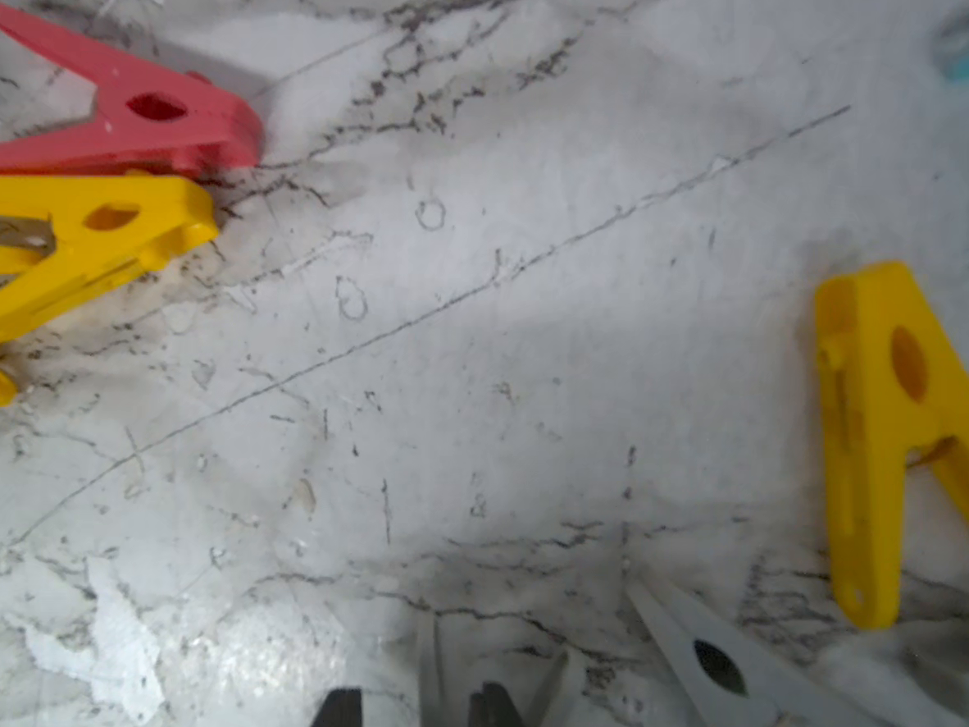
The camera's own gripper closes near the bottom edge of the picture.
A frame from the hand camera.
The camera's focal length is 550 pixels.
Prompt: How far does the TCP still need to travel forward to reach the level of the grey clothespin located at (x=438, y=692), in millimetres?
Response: roughly 13 mm

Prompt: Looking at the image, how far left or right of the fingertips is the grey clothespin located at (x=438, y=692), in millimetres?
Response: right: 4 mm

